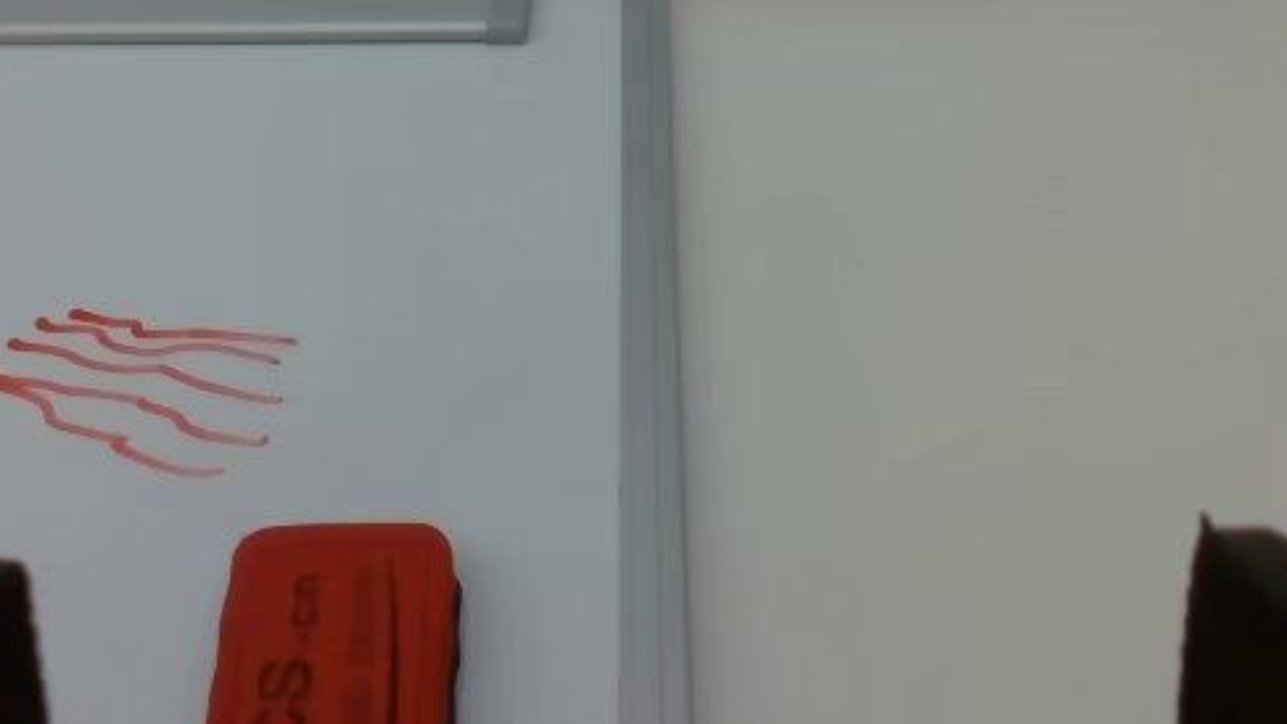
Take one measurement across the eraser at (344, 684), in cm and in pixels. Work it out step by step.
True size ≈ 5.5 cm
Edge pixels: (212, 684), (453, 684)
Size in the image = 453 − 212 = 241 px
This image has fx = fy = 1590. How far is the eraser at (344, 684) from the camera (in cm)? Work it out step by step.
Distance from the camera = focal length × true size / size in the image = 1590 × 5.5 / 241 = 36.3 cm
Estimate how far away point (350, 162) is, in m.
0.534
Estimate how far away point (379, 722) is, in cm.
36.0
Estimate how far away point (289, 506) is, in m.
0.438
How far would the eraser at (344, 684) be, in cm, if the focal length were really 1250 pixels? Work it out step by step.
Distance from the camera = focal length × true size / size in the image = 1250 × 5.5 / 241 = 28.5 cm
